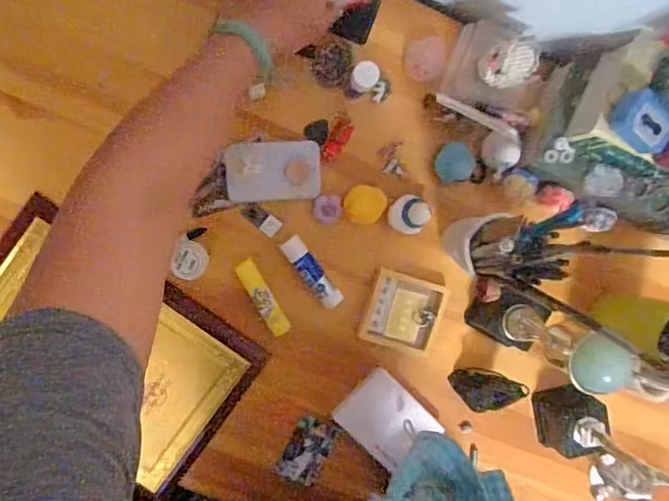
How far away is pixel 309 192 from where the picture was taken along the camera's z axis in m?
0.592

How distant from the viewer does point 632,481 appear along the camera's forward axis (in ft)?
1.777

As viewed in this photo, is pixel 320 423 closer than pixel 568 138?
No

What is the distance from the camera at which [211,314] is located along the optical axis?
60.6cm

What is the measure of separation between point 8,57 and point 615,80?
656 millimetres

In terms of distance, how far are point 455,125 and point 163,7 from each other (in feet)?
1.198

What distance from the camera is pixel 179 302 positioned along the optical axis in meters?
0.588

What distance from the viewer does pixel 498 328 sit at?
24.20 inches

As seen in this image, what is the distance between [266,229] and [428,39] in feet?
0.951

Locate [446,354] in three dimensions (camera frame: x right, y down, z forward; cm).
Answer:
(13.8, 12.9, 65.2)

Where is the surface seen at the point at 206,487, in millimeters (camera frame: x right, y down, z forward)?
(-159, 294, 630)

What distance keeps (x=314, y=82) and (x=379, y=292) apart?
25.6 cm

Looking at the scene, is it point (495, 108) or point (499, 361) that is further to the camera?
point (499, 361)

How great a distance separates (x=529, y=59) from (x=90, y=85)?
48.5 cm

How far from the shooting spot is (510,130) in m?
0.604

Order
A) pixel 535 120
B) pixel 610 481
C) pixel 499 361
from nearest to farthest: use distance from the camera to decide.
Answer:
1. pixel 610 481
2. pixel 535 120
3. pixel 499 361

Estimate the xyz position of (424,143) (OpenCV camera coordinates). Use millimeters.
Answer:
(107, -127, 622)

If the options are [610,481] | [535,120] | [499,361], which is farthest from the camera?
[499,361]

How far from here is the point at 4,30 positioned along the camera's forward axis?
551 mm

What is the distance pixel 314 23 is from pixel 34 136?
34.9 cm

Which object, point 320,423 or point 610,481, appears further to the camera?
point 320,423

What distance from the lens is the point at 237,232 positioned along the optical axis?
59.9 cm

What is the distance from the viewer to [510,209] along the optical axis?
0.632 metres
